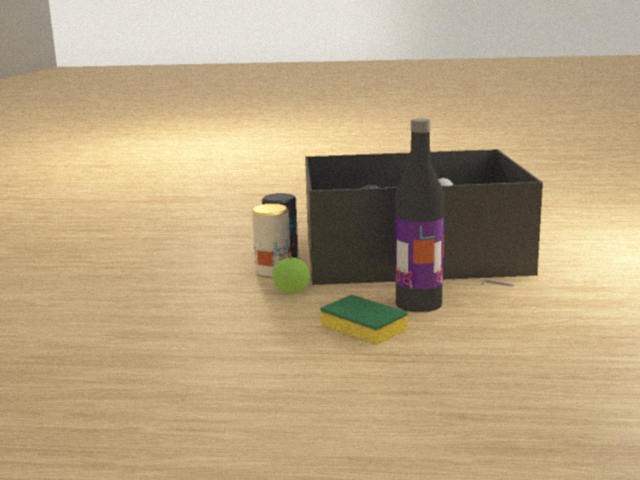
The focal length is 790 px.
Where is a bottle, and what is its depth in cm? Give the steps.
Pixel: (419, 228)
Endpoints: (419, 118), (419, 312)
Apparent span = 312 - 118 = 194 px
Physical span ≈ 30.5 cm
Distance = focal length · physical span / apparent span = 790 · 30.5 / 194 = 124.2 cm
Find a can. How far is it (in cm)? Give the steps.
Pixel: (270, 237)
Endpoints: (269, 204), (272, 277)
Apparent span = √((272 - 269)² + (277 - 204)²) = 73 px
Physical span ≈ 13.1 cm
Distance = focal length · physical span / apparent span = 790 · 13.1 / 73 = 141.8 cm
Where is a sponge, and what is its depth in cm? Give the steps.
Pixel: (364, 319)
Endpoints: (323, 306), (402, 331)
Apparent span = √((402 - 323)² + (331 - 306)²) = 83 px
Physical span ≈ 12.8 cm
Distance = focal length · physical span / apparent span = 790 · 12.8 / 83 = 121.8 cm
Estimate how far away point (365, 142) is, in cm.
266.8
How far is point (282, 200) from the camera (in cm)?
147.3
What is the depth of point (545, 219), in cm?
173.3
